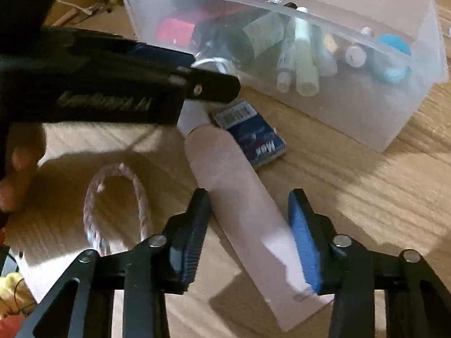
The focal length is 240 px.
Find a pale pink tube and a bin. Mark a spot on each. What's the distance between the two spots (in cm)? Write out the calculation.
Pale pink tube: at (244, 198), depth ≈ 11.3 cm
Bin: at (387, 128), depth ≈ 12.5 cm
Gap in the image plane ≈ 9.2 cm
Depth gap = 12.5 − 11.3 = 1.2 cm
Total distance = √(gap in the image plane² + depth gap²) = √(9.2² + 1.2²) = 9.3 cm
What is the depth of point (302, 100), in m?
0.156
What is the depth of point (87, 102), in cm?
6.6
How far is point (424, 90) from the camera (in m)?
0.091
